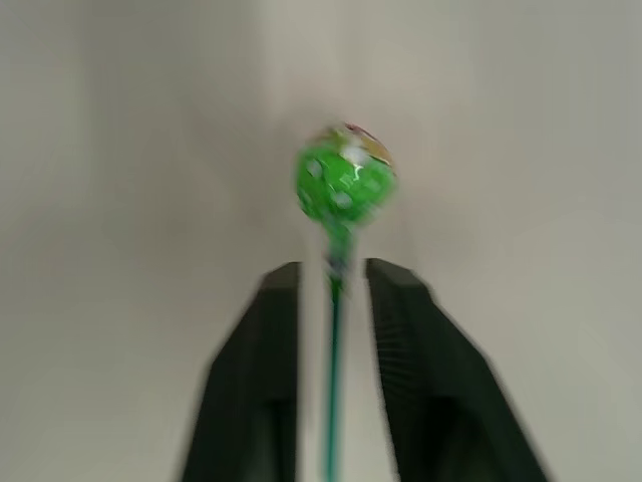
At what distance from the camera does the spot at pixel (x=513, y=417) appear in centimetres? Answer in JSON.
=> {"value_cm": 6.4}
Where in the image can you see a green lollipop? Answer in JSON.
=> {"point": [343, 185]}
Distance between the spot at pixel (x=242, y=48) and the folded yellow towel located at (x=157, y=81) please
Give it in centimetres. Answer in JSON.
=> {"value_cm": null}
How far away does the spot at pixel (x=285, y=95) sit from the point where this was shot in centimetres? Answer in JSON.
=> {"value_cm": 11.7}
